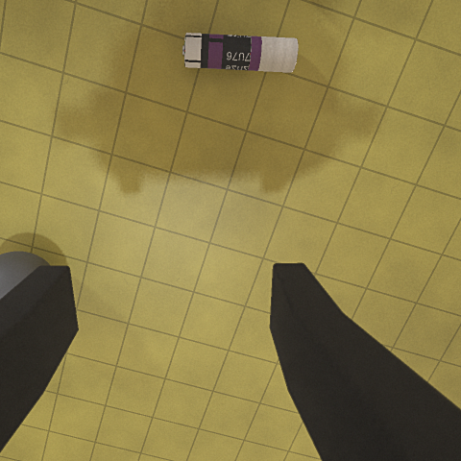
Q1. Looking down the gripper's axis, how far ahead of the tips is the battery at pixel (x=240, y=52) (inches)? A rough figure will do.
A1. Looks like 3 inches.

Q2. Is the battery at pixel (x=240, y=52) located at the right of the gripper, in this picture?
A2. Yes

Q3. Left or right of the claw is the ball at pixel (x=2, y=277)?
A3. I'm going with left.

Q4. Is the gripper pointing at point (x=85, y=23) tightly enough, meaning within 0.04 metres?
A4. No

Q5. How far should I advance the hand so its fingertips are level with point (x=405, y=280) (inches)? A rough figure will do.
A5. 4 inches.

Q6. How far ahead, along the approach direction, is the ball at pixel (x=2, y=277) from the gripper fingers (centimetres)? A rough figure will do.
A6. 6 centimetres along the approach axis.

